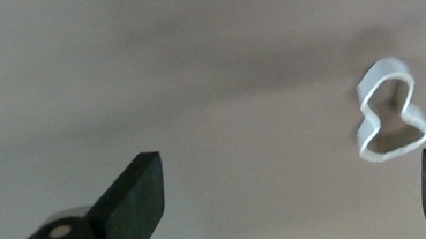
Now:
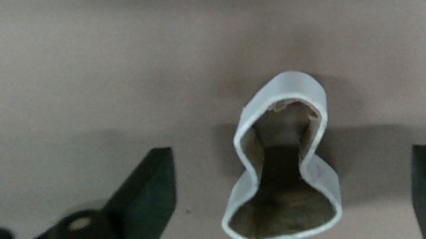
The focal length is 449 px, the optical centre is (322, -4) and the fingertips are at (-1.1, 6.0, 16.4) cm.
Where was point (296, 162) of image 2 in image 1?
[396, 110]
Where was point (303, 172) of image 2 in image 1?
[402, 116]
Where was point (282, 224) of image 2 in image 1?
[395, 144]
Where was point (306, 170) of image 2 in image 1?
[404, 114]
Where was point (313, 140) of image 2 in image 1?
[409, 98]
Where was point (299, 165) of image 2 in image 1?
[402, 112]
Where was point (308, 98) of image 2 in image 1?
[401, 75]
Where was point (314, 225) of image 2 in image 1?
[416, 143]
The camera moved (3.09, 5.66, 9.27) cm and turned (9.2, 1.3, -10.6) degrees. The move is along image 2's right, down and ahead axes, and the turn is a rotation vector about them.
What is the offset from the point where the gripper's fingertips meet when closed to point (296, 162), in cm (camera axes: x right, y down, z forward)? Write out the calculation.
Same point in image 1: (396, 110)
Lens distortion: small
Without the rotation = (396, 110) rotated by (-9.2, -1.3, 10.6) degrees = (359, 202)
Disparity in x = 359 − 296 = 63 px
Pixels from centre = 359 − 322 = 37 px
Depth = (focal length × move right − pixels from centre × move ahead) ÷ disparity = (449 × 3.09 − 37 × 9.27) ÷ 63 = (1387.41 − 342.99) ÷ 63 = 1044.42 ÷ 63 = 16.6 cm
Right of the camera = (x − centre x) × depth ÷ focal length = (296 − 322) × 16.6 ÷ 449 = -1.0 cm
Down from the camera = (y − centre y) × depth ÷ focal length = (162 − (-4)) × 16.6 ÷ 449 = 6.1 cm
Offset = (right, down, depth) − fingertips = (-1.0, 6.1, 16.6) − (-1.1, 6.0, 16.4) = (0.1, 0.1, 0.2) cm
Between the fingers? yes
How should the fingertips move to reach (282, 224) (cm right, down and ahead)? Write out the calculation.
Same point in image 1: (395, 144)
Lens distortion: small
Without the rotation = (395, 144) rotated by (-9.2, -1.3, 10.6) degrees = (352, 239)
Disparity in x = 352 − 282 = 70 px
Pixels from centre = 352 − 322 = 30 px
Depth = (focal length × move right − pixels from centre × move ahead) ÷ disparity = (449 × 3.09 − 30 × 9.27) ÷ 70 = (1387.41 − 278.1) ÷ 70 = 1109.31 ÷ 70 = 15.8 cm
Right of the camera = (x − centre x) × depth ÷ focal length = (282 − 322) × 15.8 ÷ 449 = -1.4 cm
Down from the camera = (y − centre y) × depth ÷ focal length = (224 − (-4)) × 15.8 ÷ 449 = 8.0 cm
Offset = (right, down, depth) − fingertips = (-1.4, 8.0, 15.8) − (-1.1, 6.0, 16.4) = (-0.3, 2.0, -0.6) cm
Between the fingers? no
